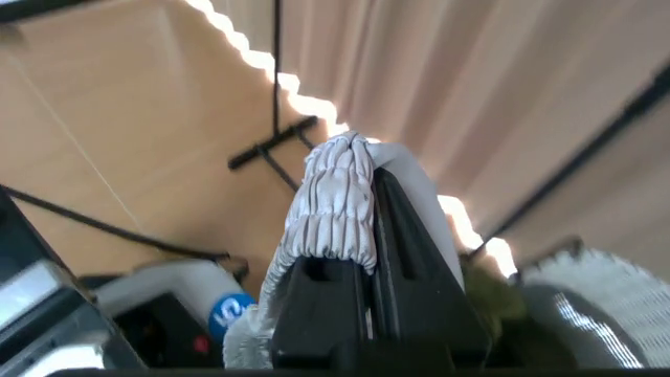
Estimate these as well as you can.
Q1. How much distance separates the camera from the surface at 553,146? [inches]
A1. It's about 33.5 in away.

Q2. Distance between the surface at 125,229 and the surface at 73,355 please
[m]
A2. Around 0.770 m.

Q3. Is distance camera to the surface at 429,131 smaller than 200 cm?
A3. Yes.

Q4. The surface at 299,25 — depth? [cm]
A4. Depth: 116.8 cm.

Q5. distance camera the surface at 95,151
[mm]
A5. 1185 mm, roughly.

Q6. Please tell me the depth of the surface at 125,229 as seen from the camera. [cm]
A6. Roughly 105.2 cm from the viewpoint.

